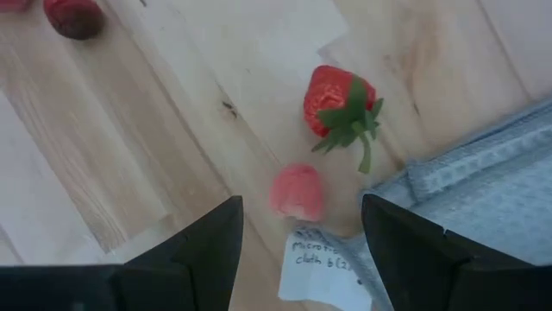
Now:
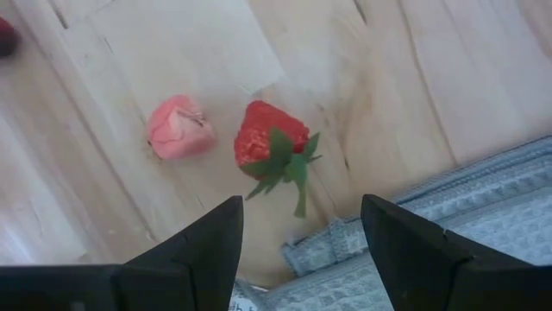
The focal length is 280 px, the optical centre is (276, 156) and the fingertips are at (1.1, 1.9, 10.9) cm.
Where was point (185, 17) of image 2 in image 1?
out of view
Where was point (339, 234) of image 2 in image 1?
[418, 173]
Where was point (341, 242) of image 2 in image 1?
[421, 181]
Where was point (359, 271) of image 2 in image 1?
[440, 210]
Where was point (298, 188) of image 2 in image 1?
[363, 143]
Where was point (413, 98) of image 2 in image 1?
[479, 37]
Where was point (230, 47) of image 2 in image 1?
[296, 10]
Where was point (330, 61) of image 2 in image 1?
[393, 13]
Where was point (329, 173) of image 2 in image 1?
[397, 117]
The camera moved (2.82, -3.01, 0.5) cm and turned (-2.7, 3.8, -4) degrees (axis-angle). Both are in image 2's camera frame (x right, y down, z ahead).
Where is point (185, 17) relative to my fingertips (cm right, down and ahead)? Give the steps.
Same point in image 1: out of view, so can't triangulate
Depth ≈ 13.5 cm
Right of the camera = (x − centre x) × depth ÷ focal length = (185 − 276) × 13.5 ÷ 280 = -4.4 cm
Down from the camera = (y − centre y) × depth ÷ focal length = (17 − 156) × 13.5 ÷ 280 = -6.7 cm
From the fingertips = (right, down, depth) − fingertips = (-4.4, -6.7, 13.5) − (1.1, 1.9, 10.9) = (-5.5, -8.6, 2.6) cm
Between the fingers? no
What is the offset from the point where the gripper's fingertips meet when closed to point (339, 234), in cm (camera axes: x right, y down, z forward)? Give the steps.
Same point in image 1: (418, 173)
Lens distortion: small
Without the rotation = (418, 173) rotated by (2.7, -3.8, 4) degrees = (394, 168)
Parallax in y = 168 − 234 = -66 px
Pixels from centre = 168 − 156 = 12 px
Depth = (focal length × move down − pixels from centre × move ahead) ÷ parallax = (280 × (-3.01) − 12 × 0.5) ÷ (-66) = (-842.8 − 6) ÷ (-66) = -848.8 ÷ (-66) = 12.9 cm
Right of the camera = (x − centre x) × depth ÷ focal length = (339 − 276) × 12.9 ÷ 280 = 2.9 cm
Down from the camera = (y − centre y) × depth ÷ focal length = (234 − 156) × 12.9 ÷ 280 = 3.6 cm
From the fingertips = (right, down, depth) − fingertips = (2.9, 3.6, 12.9) − (1.1, 1.9, 10.9) = (1.8, 1.7, 2.0) cm
Between the fingers? no
